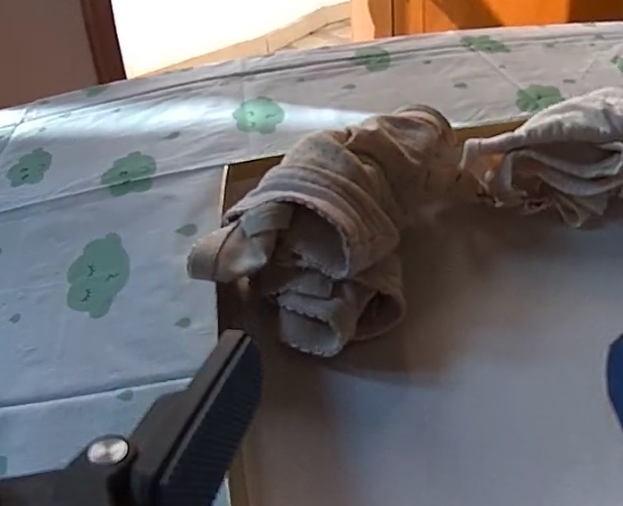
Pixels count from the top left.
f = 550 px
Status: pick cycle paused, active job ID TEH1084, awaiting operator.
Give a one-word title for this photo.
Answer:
Laundry
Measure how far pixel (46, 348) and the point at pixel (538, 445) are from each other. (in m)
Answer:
0.247 m
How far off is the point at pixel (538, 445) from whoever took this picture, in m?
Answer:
0.196 m
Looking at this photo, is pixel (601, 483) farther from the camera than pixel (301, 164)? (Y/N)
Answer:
N
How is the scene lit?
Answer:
Bright light comes in from the back, leaving the foreground in softer shadow.
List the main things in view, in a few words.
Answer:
Crumpled fabric items, shallow tray, patterned tablecloth, black gripper finger
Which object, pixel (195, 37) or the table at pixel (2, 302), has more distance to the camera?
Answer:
Pixel (195, 37)
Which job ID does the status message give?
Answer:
The status message gives the job ID TEH1084.
